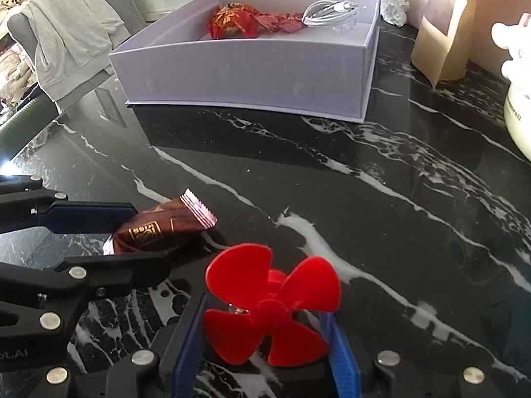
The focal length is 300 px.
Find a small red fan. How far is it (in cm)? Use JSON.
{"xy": [239, 276], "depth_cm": 10.1}
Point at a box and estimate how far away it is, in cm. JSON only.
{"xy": [304, 71], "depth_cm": 17.8}
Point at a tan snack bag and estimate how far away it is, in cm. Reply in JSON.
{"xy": [440, 54], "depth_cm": 18.7}
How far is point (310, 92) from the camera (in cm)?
19.1
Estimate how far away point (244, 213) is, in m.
0.165
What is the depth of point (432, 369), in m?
0.104
